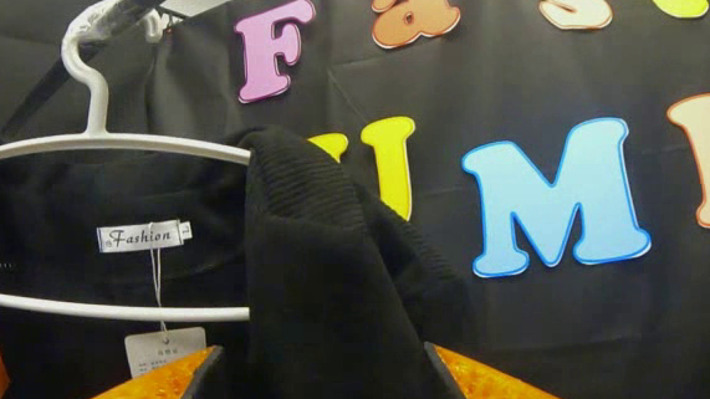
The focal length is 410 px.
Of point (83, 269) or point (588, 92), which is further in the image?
point (588, 92)

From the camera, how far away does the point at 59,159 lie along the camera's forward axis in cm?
18.8

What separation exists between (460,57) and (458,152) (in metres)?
0.252

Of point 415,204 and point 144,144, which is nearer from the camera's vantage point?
point 144,144

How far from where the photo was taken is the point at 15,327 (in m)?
0.150

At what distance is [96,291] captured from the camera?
180 millimetres

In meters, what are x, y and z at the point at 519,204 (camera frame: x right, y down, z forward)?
(0.320, 0.013, 0.732)

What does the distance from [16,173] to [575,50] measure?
0.929 meters

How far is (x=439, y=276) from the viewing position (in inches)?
7.75

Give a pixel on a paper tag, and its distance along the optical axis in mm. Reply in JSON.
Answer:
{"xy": [156, 349], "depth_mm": 187}

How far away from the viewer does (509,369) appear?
686 mm

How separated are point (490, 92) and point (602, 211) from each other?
361 mm

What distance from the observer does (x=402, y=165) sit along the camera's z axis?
0.851m

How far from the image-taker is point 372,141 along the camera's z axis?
0.887 meters

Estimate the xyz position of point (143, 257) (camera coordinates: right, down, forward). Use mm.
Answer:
(-115, 38, 194)

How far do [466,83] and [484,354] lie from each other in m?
0.640

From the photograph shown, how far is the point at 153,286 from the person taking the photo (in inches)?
7.56
